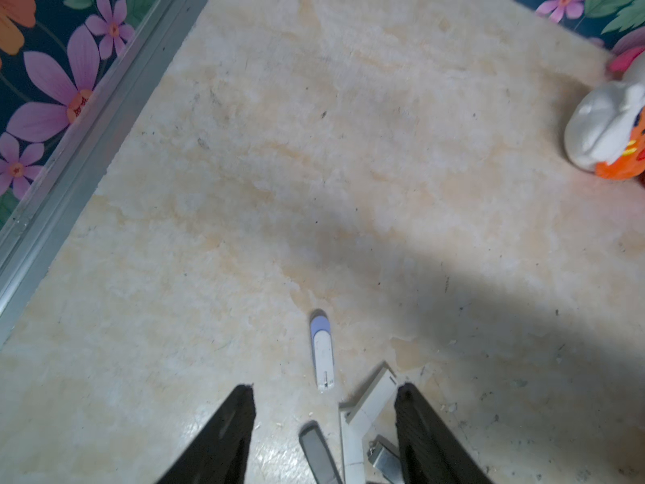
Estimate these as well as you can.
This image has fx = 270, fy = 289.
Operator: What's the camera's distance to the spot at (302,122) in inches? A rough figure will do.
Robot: 11 inches
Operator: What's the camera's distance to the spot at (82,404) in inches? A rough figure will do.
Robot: 9 inches
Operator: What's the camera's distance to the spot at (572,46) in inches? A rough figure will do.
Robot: 14 inches
